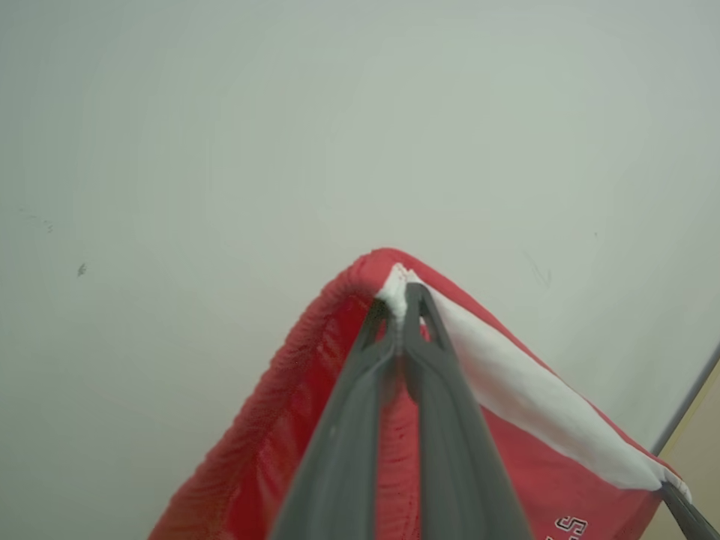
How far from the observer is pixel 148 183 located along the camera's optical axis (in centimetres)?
27.4

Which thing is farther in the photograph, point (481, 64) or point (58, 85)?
point (481, 64)

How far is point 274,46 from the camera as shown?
0.977 feet

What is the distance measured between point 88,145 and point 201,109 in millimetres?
77

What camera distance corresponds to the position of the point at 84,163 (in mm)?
255

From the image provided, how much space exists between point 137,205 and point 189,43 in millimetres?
119

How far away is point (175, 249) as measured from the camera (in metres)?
0.293

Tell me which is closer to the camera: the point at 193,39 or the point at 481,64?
the point at 193,39

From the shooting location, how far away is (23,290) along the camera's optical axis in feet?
0.847

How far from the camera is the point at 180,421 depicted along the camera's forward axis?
0.328 meters

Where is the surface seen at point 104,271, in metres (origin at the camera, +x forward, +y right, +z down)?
(0.277, -0.185, 0.001)

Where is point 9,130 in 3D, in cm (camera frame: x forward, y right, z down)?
(23.5, -21.5, -8.6)

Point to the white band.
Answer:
(537,398)

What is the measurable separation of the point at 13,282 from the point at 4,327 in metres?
0.033

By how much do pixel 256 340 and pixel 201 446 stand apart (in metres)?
0.113

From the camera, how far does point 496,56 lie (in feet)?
1.183

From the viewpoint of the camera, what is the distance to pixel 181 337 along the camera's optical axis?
311mm

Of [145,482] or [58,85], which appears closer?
[58,85]
